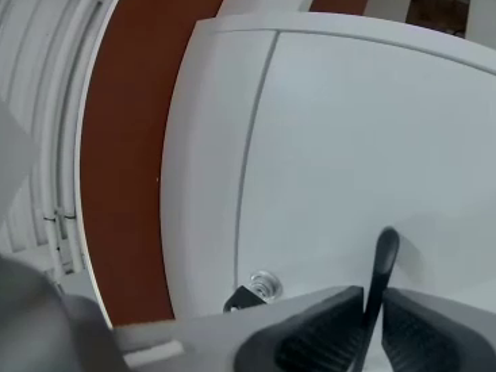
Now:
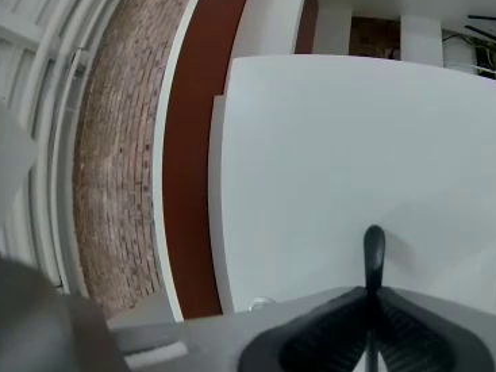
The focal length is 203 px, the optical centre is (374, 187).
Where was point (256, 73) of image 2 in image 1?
moved
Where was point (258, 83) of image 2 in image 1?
moved
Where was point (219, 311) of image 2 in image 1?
[171, 317]
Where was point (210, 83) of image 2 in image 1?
[192, 6]
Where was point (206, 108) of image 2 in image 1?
[177, 40]
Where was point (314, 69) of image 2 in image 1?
moved
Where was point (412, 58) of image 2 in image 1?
[478, 45]
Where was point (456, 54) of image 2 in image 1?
out of view
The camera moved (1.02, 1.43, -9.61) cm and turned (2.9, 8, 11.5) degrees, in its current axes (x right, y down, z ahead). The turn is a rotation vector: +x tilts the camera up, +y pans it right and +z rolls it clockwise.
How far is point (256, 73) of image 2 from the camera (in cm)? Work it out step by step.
In image 1: it moved, so can't triangulate
Estimated depth ≈ 9.8 cm
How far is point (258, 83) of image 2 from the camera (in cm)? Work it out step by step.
In image 1: it moved, so can't triangulate
Estimated depth ≈ 9.9 cm
